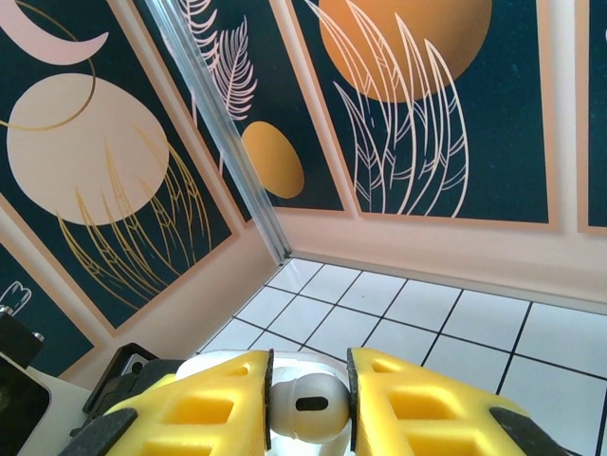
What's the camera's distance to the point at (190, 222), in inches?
Roughly 30.8 inches.
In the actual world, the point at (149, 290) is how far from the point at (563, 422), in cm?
Around 67.5 centimeters, point to point.
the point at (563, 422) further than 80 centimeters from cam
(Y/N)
N
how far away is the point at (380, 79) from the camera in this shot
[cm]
It's 53.0 centimeters away.
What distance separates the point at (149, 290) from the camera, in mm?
Approximately 730 millimeters.
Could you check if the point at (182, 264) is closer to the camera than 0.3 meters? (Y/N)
N
